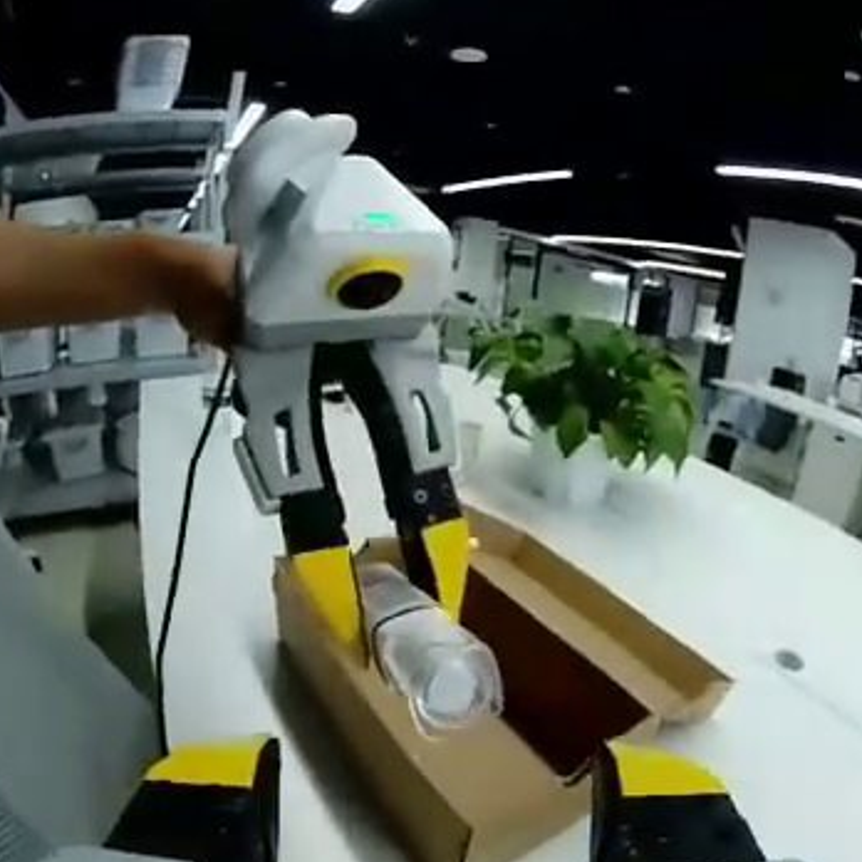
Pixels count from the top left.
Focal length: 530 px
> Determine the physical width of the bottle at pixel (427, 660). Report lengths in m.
0.029 m
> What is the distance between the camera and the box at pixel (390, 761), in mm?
280 mm
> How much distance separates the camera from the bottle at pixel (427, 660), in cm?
14.7 cm
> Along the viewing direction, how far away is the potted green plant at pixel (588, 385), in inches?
27.9 in
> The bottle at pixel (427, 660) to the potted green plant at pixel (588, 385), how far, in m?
0.639 m
